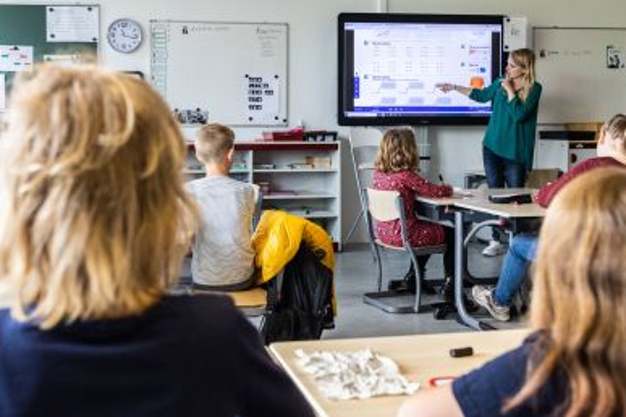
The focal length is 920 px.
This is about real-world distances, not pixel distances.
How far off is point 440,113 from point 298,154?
4.14ft

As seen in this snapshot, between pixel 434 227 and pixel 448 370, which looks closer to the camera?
pixel 448 370

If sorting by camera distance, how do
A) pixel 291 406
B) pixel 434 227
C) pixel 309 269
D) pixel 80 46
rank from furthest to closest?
pixel 80 46
pixel 434 227
pixel 309 269
pixel 291 406

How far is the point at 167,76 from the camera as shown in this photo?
7.54 meters

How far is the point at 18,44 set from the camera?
727cm

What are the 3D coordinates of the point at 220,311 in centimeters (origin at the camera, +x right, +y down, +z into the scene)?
(-10, 12, 105)

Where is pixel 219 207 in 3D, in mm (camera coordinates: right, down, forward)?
(-358, -3, 3533)

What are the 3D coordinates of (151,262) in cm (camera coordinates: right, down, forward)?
(-18, 6, 101)

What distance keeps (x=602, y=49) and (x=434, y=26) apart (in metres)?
1.64

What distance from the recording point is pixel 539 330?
3.64 feet

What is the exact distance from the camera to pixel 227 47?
25.0 ft

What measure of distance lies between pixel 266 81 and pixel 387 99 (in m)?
1.03

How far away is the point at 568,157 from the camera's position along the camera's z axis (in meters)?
7.75

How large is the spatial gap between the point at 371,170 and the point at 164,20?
6.88 feet

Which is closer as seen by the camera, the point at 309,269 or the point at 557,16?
the point at 309,269

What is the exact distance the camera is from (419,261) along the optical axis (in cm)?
540

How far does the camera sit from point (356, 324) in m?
4.94

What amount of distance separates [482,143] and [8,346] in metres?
6.97

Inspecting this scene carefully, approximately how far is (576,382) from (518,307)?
410 centimetres

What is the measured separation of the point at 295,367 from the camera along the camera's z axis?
1.66m

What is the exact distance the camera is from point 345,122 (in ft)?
25.4

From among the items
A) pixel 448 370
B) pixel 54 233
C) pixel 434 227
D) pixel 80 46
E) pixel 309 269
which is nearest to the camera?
pixel 54 233

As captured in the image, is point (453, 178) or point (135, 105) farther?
point (453, 178)
